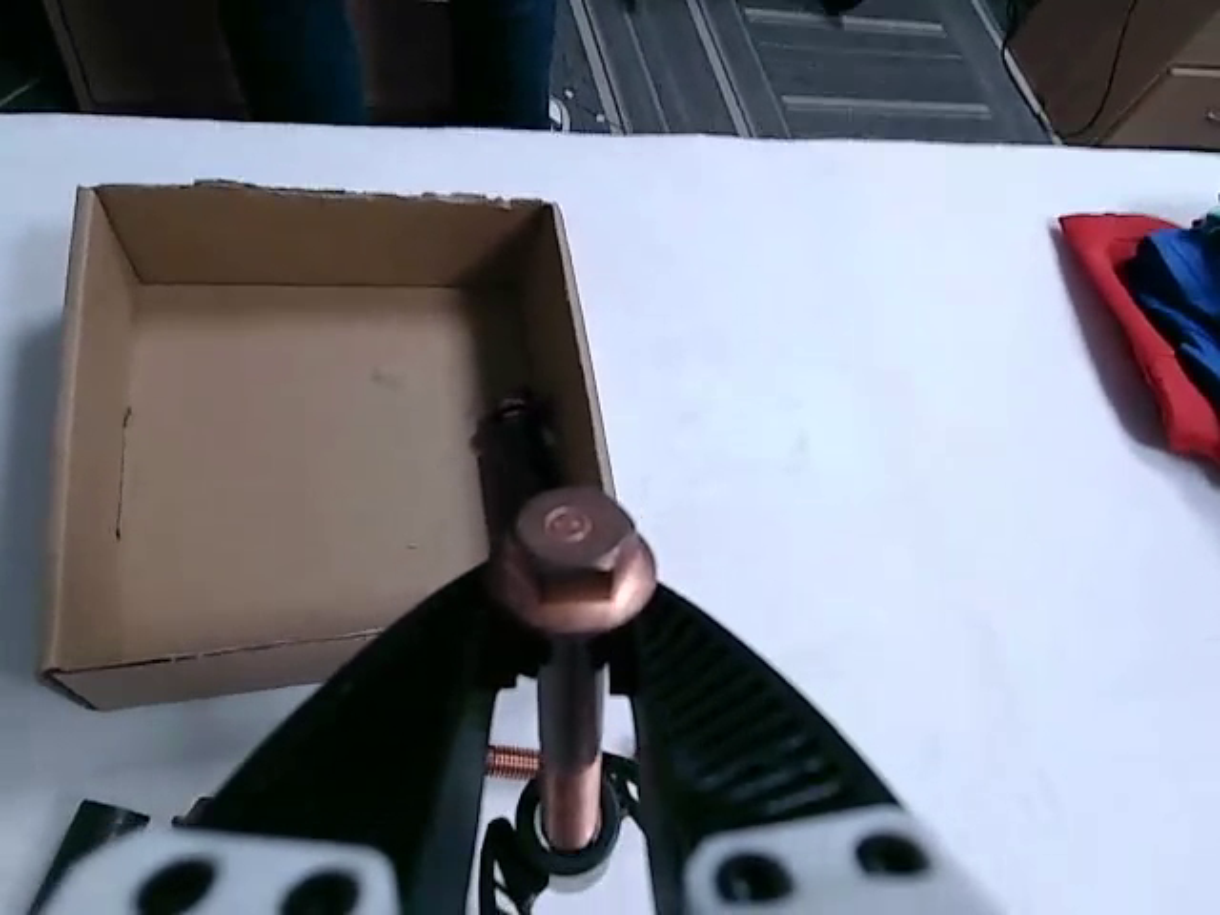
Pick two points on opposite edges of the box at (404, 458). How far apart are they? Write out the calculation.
True size ~ 16.9 cm
Edges: (57, 439), (607, 470)
Size in the image = sqrt((607 - 57)**2 + (470 - 439)**2) = 551 px
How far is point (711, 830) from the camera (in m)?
0.079
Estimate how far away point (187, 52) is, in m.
1.180
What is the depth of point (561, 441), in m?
0.329
